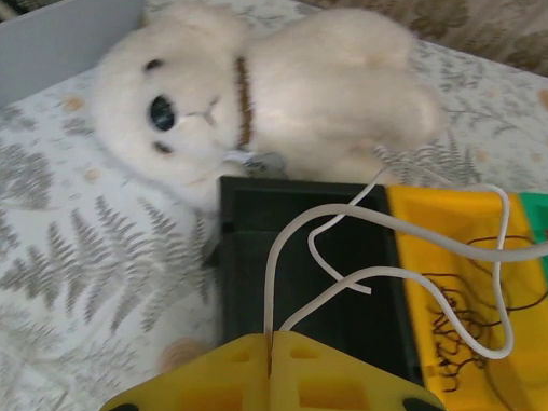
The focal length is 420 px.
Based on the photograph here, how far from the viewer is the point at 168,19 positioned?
0.285 meters

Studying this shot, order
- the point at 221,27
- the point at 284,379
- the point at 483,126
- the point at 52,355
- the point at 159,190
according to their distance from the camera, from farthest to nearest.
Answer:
the point at 483,126
the point at 159,190
the point at 221,27
the point at 52,355
the point at 284,379

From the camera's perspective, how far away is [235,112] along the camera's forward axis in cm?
27.6

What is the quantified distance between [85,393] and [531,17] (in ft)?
1.901

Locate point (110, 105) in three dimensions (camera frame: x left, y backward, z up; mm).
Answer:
(108, -274, 67)

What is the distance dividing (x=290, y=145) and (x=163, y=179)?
0.309 feet

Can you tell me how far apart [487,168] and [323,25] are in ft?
0.827

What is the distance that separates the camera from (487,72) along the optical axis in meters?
0.512

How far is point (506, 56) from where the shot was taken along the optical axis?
539mm

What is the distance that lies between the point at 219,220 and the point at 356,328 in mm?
134

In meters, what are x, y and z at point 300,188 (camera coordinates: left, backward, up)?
(-0.017, -0.275, 0.011)

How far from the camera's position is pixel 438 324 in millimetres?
341

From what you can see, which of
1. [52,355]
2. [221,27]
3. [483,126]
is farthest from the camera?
[483,126]

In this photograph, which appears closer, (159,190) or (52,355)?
(52,355)

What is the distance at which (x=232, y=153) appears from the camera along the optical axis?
297mm

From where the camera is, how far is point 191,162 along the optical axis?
0.282m

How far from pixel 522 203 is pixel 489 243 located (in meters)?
0.040

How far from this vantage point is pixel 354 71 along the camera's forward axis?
0.281 meters

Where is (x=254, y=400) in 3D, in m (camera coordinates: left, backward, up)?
(0.003, -0.065, -0.030)

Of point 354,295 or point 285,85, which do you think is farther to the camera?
point 354,295

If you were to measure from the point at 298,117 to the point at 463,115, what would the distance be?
271mm

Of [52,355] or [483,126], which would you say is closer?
[52,355]

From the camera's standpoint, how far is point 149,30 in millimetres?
281
